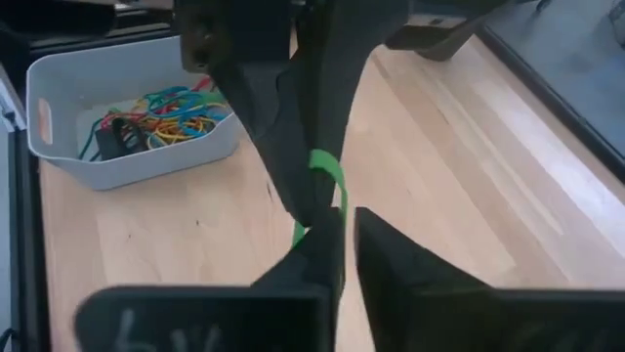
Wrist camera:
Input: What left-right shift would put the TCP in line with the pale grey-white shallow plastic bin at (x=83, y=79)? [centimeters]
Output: 27.5 cm left
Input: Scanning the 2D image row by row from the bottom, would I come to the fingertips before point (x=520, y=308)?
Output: no
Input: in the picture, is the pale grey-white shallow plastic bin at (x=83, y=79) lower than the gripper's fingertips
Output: no
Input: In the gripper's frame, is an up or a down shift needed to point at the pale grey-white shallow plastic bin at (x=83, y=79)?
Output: up
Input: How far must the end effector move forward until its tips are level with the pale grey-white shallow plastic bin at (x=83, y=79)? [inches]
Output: 11.2 in
